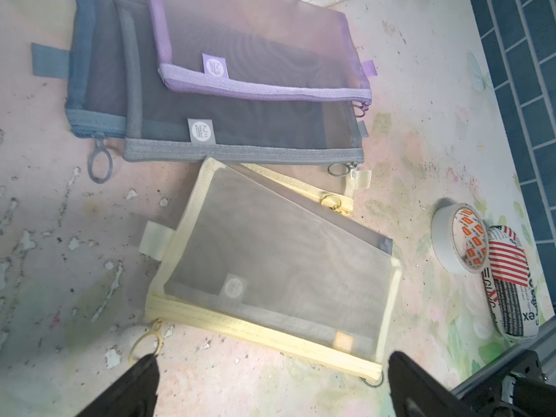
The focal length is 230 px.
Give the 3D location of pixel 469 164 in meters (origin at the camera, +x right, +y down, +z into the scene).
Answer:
(0.334, -0.071, 0.420)

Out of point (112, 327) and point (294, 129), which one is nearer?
point (112, 327)

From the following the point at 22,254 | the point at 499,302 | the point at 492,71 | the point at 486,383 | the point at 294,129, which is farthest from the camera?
the point at 492,71

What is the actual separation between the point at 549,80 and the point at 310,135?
0.618 m

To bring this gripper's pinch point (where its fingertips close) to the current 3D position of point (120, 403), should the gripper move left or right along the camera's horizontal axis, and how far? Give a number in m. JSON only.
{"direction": "left", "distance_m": 0.045}

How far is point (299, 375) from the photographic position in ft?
0.678

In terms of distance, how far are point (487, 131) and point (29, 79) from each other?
665 millimetres

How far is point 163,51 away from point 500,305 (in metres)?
0.514

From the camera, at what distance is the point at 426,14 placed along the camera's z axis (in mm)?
452

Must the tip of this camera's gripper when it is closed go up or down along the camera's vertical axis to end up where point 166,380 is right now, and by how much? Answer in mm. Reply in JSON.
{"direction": "down", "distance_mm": 62}

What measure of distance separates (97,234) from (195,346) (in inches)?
4.21

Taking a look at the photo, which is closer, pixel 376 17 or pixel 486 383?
pixel 486 383

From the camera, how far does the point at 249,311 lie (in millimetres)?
183

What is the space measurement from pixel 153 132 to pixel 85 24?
0.316ft

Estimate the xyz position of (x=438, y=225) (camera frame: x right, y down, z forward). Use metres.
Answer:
(0.222, 0.023, 0.328)

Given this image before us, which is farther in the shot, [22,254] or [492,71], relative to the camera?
[492,71]

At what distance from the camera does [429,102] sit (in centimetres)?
39.8

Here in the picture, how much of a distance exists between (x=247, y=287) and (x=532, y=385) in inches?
16.14

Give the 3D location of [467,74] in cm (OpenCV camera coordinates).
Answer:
(36.9, -24.3, 48.1)

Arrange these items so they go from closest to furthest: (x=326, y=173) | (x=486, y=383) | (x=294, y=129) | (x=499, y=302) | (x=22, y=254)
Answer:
(x=22, y=254) → (x=294, y=129) → (x=326, y=173) → (x=486, y=383) → (x=499, y=302)

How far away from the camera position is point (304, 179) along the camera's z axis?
0.257 m

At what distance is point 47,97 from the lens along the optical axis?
17.1cm

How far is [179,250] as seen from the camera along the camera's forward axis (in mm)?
170

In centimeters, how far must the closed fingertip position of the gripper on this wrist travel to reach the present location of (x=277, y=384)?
13.7

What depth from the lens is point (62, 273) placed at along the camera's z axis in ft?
0.500

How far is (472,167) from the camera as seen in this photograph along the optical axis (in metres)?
0.421

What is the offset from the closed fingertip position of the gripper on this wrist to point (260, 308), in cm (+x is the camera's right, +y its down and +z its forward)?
(-1.3, 2.1, 9.6)
